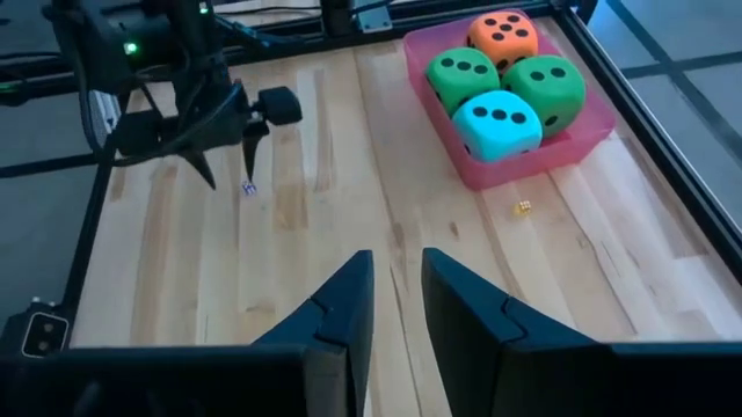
Sliding the pink tray seen at 568,146 over to the orange die seen at 503,36 would move it in the image in this vertical direction: up.
To bring the orange die seen at 503,36 to the horizontal middle of the image, push it to the left.
the on-screen vertical direction for getting the orange die seen at 503,36 to the teal die seen at 495,119 is down
Toward the pink tray seen at 568,146, the green die seen at 542,79 must move in the image in this vertical direction: down.
In order to be centred horizontally, the pink tray seen at 568,146 would have to be shifted to the left.
